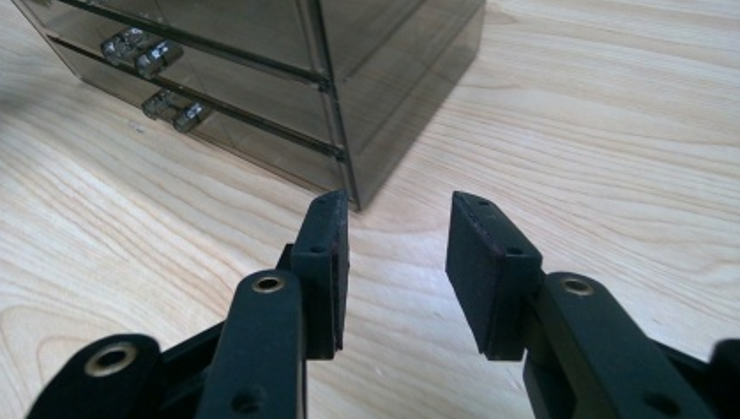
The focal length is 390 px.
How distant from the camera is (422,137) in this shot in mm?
198

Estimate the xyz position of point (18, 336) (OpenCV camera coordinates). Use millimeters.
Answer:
(-149, 54, 161)

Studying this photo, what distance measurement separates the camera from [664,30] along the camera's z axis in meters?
0.225

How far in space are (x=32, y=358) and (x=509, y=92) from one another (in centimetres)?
25.4

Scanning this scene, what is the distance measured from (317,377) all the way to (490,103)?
160 millimetres

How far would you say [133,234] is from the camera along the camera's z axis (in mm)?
184

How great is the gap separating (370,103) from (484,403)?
0.367 ft

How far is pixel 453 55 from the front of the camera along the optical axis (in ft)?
0.637

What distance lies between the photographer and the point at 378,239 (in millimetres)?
168

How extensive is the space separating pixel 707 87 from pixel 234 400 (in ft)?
0.842

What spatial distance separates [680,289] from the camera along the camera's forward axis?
143 millimetres

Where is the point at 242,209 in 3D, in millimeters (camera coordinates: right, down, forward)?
(-61, 0, 185)

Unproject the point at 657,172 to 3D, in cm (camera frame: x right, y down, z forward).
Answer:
(13.0, -1.7, 17.2)

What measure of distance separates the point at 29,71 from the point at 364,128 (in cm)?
28.7

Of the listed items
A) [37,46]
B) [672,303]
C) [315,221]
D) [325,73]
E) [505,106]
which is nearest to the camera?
[315,221]

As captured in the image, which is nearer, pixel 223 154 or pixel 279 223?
pixel 279 223

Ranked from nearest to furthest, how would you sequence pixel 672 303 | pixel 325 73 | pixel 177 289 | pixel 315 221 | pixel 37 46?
1. pixel 315 221
2. pixel 325 73
3. pixel 672 303
4. pixel 177 289
5. pixel 37 46

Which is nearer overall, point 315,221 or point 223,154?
point 315,221

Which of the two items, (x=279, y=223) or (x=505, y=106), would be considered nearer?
(x=279, y=223)

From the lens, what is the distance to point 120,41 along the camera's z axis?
175mm

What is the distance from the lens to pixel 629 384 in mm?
49

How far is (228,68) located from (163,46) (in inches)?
1.65

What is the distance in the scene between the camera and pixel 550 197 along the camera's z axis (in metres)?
0.171
